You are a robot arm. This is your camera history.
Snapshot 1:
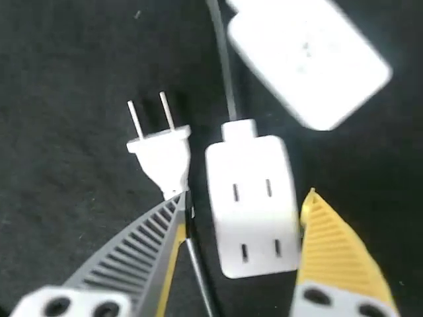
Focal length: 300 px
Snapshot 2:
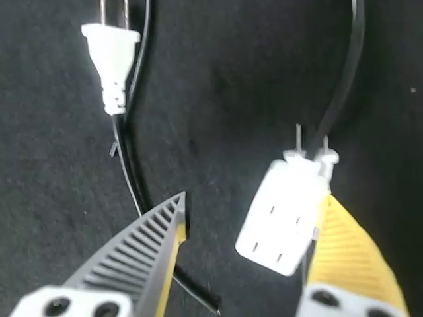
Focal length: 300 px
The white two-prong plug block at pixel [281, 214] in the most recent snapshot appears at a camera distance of 13.0cm.
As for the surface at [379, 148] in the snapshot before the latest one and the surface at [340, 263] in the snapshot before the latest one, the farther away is the surface at [379, 148] in the snapshot before the latest one.
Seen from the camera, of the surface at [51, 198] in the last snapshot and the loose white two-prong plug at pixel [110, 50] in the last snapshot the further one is the surface at [51, 198] in the last snapshot.
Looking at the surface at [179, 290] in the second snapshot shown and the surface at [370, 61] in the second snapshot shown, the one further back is the surface at [179, 290] in the second snapshot shown.
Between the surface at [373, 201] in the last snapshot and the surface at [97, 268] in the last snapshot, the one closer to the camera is the surface at [97, 268] in the last snapshot.
